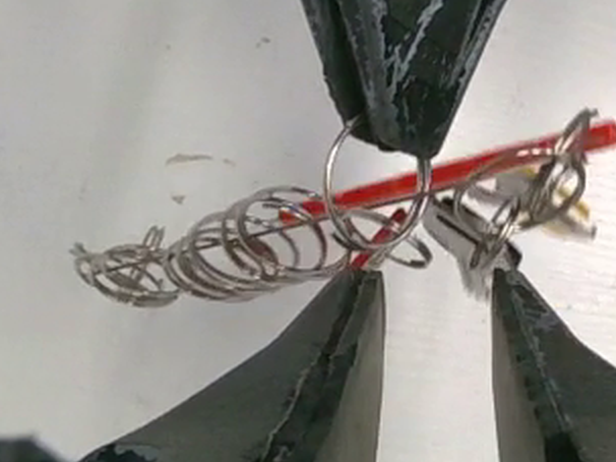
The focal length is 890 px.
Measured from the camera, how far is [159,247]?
0.348 metres

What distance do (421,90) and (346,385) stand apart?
0.058m

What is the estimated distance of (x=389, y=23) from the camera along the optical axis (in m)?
0.130

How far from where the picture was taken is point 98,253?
35.5 cm

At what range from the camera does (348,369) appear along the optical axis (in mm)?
101

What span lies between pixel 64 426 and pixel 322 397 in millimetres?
282

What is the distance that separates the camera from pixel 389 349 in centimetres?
35.4

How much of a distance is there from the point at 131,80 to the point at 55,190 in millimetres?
51

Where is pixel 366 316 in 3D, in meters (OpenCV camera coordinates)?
(0.008, 0.011, 0.120)

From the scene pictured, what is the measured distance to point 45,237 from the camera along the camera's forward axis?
358 mm

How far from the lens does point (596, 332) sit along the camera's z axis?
354 millimetres

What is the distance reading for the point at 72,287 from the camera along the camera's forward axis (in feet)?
1.169

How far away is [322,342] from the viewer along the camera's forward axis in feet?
0.354

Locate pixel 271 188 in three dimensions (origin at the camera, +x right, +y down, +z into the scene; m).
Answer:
(-0.013, -0.017, 0.353)

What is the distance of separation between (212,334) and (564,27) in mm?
192

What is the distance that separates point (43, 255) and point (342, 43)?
24.9 cm

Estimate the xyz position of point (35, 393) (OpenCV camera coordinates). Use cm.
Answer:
(-10.0, 6.0, 35.4)

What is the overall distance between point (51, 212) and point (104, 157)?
0.094ft
